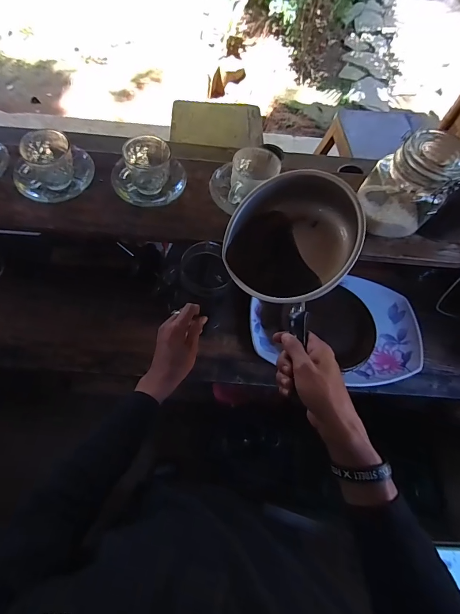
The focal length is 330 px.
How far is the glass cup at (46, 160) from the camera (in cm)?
57.3
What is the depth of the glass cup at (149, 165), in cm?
58.7
